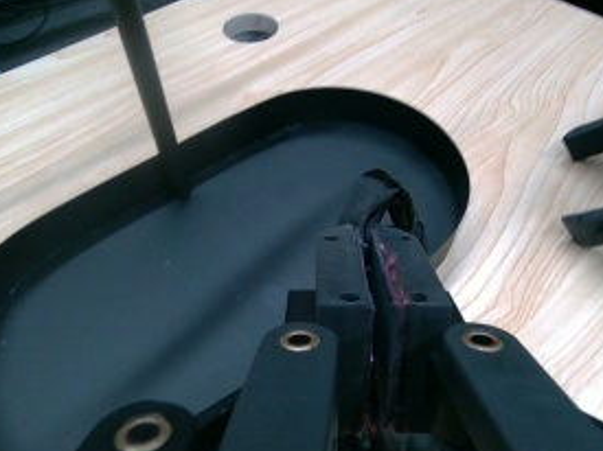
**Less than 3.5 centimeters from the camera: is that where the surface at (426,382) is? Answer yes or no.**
No

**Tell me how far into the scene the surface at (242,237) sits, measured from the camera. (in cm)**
28.5 centimeters

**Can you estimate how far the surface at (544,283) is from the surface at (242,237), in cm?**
17.7 centimeters

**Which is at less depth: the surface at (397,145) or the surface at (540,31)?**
The surface at (397,145)

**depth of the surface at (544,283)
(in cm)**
26.6 centimeters

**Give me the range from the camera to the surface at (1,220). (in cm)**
30.0 centimeters

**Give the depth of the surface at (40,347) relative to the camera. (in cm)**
24.4 centimeters

